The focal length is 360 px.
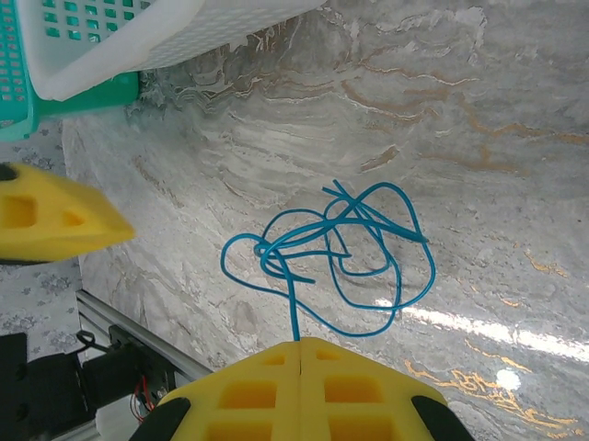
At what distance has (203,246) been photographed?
33.3 cm

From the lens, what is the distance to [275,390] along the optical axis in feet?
0.23

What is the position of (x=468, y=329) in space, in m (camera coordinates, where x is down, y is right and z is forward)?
(0.052, 0.082, 0.170)

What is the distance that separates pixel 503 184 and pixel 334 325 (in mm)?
131

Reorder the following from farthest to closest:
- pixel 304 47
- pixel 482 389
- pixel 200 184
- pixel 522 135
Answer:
1. pixel 200 184
2. pixel 304 47
3. pixel 482 389
4. pixel 522 135

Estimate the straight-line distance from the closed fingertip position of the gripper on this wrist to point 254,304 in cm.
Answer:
20.1

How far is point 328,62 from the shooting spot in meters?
0.20

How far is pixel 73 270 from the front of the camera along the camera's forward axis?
27.69 inches

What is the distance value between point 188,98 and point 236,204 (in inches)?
4.33

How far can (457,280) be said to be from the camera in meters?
0.17

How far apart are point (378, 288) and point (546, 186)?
3.81 inches

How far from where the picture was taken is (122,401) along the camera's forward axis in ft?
1.88

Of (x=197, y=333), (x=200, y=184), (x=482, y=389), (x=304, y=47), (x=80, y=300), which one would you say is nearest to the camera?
(x=482, y=389)

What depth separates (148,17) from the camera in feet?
0.43

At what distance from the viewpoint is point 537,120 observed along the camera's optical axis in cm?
13.9

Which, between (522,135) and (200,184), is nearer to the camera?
(522,135)

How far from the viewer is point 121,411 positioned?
585mm

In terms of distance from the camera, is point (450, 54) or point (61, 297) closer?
point (450, 54)

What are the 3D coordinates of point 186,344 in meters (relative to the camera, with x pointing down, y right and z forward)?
(0.134, -0.119, 0.389)

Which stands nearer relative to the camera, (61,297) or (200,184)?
(200,184)

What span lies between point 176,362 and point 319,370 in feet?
1.28

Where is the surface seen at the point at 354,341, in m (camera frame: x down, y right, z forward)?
(0.074, 0.036, 0.220)

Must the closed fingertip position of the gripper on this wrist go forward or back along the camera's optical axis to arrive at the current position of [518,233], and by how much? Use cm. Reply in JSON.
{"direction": "forward", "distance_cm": 5.6}

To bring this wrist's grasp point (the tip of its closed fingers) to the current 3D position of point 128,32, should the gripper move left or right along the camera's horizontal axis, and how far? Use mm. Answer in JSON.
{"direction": "left", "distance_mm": 70}

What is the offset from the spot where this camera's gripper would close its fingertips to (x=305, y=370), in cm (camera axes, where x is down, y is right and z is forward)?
(-0.5, 0.1, -2.0)

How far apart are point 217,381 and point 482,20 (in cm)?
16.7

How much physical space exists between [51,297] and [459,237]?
760 millimetres
